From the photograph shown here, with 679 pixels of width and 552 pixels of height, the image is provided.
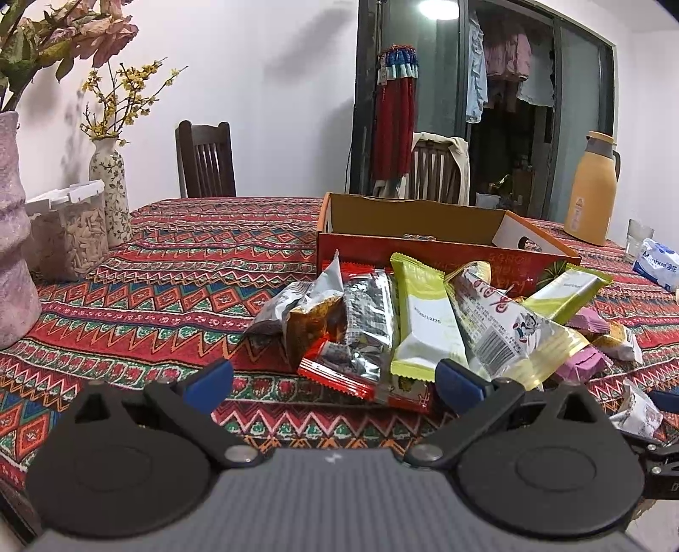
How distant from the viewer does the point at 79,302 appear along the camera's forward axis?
0.970ft

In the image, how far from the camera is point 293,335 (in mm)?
207

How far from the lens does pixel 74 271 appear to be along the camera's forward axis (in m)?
0.34

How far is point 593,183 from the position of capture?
0.61m

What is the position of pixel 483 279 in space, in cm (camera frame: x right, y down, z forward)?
(13.3, -0.4, 26.1)

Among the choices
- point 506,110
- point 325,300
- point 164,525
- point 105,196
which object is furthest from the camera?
point 506,110

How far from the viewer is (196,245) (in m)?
0.47

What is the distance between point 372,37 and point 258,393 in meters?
2.18

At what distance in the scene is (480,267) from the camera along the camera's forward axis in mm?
273

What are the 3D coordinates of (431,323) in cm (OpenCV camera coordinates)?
(6.7, 2.8, 21.2)

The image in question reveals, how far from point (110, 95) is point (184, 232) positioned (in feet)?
1.03

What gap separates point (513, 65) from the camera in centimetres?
207.1

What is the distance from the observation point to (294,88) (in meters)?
1.75

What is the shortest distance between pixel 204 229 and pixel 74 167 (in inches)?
12.21

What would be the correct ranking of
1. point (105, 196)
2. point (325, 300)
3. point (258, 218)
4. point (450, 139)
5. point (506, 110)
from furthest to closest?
point (506, 110)
point (450, 139)
point (258, 218)
point (105, 196)
point (325, 300)

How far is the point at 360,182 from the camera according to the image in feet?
6.39

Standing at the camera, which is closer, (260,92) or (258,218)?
(258,218)

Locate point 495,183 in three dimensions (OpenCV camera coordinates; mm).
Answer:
(2052, -1286, 3566)

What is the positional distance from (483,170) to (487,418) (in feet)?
13.42

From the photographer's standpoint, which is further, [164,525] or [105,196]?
[105,196]

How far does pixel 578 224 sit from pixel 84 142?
1.20 metres

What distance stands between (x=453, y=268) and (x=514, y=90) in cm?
348.9
